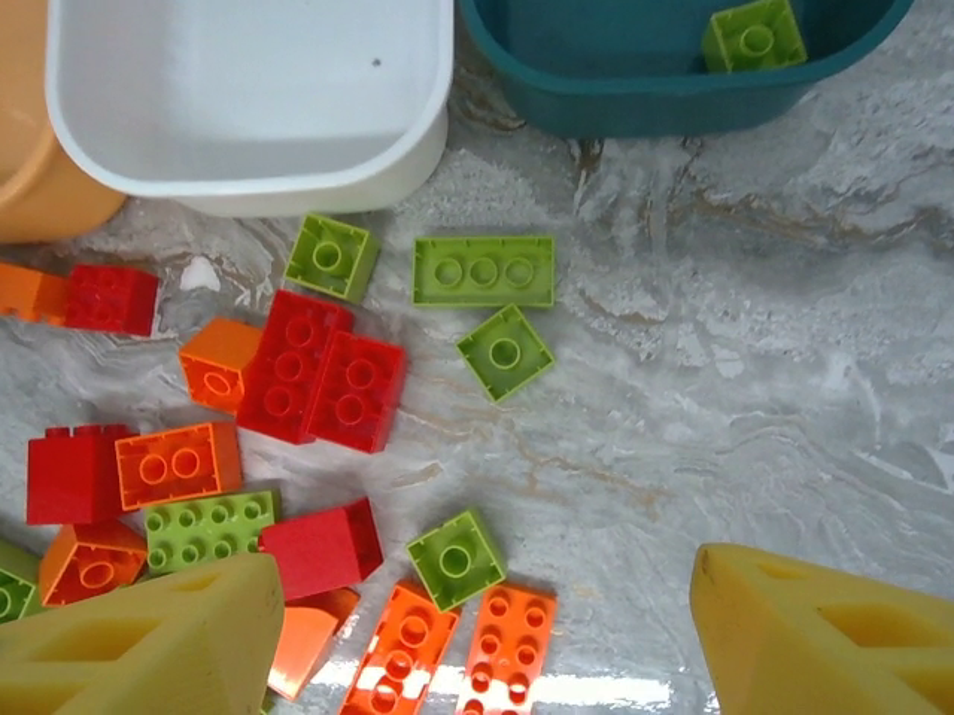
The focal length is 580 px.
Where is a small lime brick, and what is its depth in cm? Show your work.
Pixel: (504, 350)
Edge pixels: (475, 373), (536, 332)
Apparent span = √((536 - 475)² + (373 - 332)²) = 73 px
Physical span ≈ 3.1 cm
Distance from the camera = focal length · physical span / apparent span = 580 · 3.1 / 73 = 24.6 cm
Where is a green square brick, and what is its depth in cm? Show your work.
Pixel: (333, 259)
Edge pixels: (295, 244), (370, 270)
Apparent span = √((370 - 295)² + (270 - 244)²) = 79 px
Physical span ≈ 3.5 cm
Distance from the camera = focal length · physical span / apparent span = 580 · 3.5 / 79 = 25.7 cm
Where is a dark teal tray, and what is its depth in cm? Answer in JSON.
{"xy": [588, 67], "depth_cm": 27.3}
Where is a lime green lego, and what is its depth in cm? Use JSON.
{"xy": [753, 36], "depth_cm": 24.5}
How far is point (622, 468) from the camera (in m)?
0.26
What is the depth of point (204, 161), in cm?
28.8
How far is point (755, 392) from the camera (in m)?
0.25
